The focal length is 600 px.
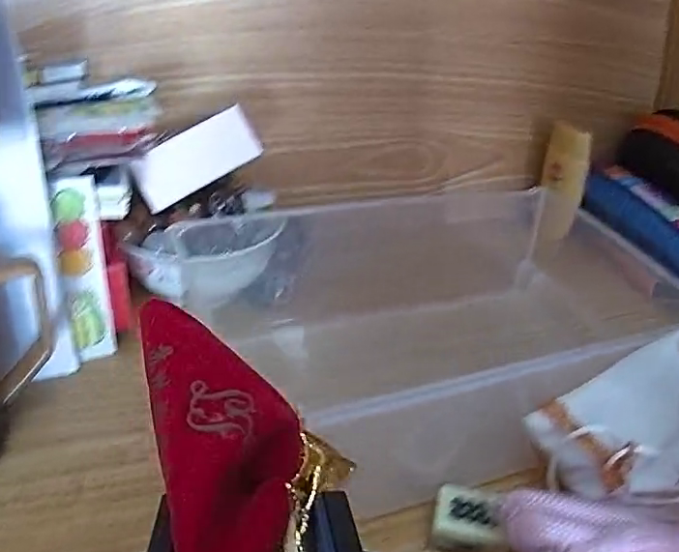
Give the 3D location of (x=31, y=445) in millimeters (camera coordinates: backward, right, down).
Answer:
(-242, -143, 76)

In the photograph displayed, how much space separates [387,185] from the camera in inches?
18.55

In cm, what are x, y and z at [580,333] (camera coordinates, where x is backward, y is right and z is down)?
(-36.6, 15.9, 3.3)

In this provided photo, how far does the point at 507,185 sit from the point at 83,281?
15.40 inches

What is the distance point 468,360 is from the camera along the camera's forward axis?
1.090 feet

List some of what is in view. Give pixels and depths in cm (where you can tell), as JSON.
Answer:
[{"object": "glass bowl", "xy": [210, 255]}, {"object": "white cloth pouch", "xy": [635, 424], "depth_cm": 22.5}, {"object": "clear bin", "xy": [452, 318]}, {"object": "red velvet pouch", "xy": [224, 429], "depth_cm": 10.6}]

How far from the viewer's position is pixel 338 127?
429 millimetres

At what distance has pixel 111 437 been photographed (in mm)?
254

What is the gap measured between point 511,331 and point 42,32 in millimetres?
339

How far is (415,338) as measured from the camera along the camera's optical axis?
1.130ft

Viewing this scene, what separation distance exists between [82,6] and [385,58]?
21.5 cm

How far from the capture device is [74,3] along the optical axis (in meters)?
0.30

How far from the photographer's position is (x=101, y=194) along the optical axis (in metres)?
0.27

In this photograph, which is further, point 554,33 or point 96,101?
point 554,33

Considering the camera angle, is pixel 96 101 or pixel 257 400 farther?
pixel 96 101

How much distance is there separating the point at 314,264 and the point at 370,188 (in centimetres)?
13.8

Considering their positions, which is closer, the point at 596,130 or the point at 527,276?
the point at 527,276

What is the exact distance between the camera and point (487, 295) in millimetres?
399
